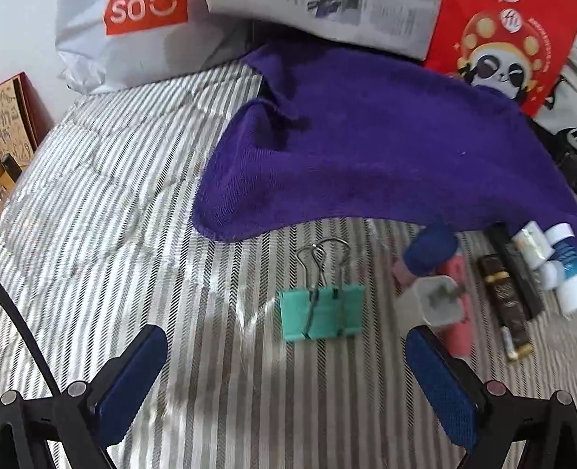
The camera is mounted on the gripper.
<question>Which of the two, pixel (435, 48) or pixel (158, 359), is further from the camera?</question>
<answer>Pixel (435, 48)</answer>
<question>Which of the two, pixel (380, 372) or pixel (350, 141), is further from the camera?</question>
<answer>Pixel (350, 141)</answer>
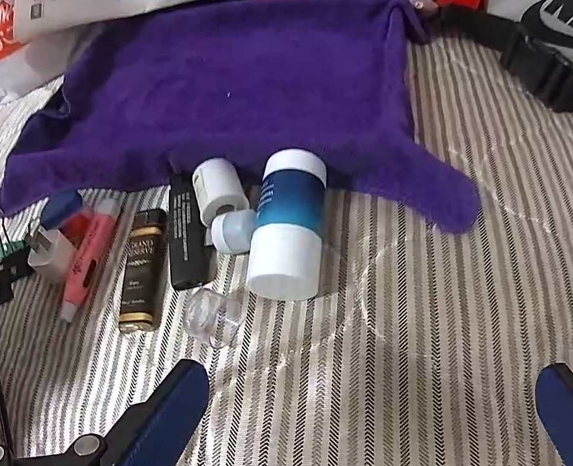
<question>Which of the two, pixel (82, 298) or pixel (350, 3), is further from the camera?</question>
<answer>Pixel (350, 3)</answer>
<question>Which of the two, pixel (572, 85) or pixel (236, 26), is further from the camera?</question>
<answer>Pixel (236, 26)</answer>
